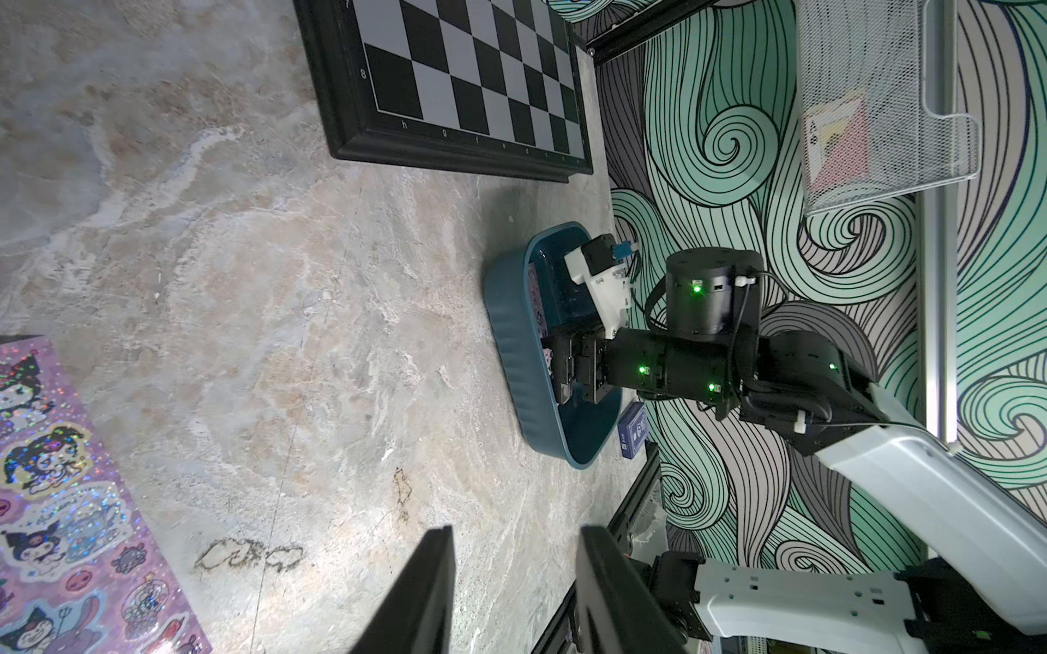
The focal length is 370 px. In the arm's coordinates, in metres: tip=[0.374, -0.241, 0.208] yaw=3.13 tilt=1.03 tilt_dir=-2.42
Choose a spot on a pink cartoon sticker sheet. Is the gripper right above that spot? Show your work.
Pink cartoon sticker sheet: at (89, 584)
Spot straight below the gripper: (258, 456)
Offset right in the image ≈ -0.061 m
Offset up in the image ≈ -0.046 m
Image right, in the arm's axes = (cos(yaw), sin(yaw)) = (cos(3.13), sin(3.13)) = (-1.000, 0.012)
Image up, in the arm's axes = (-sin(yaw), cos(yaw)) = (-0.012, -1.000)
Move = offset right × image right + offset up × image up = -0.061 × (-1.000, 0.012) + (-0.046) × (-0.012, -1.000) = (0.062, 0.045) m
Target = tip + move = (0.374, -0.241) + (0.062, 0.045) = (0.436, -0.196) m
Distance to move = √(0.062² + 0.045²) = 0.077 m
Lined up (within 0.02 m)? 0.077 ≥ 0.02, so no
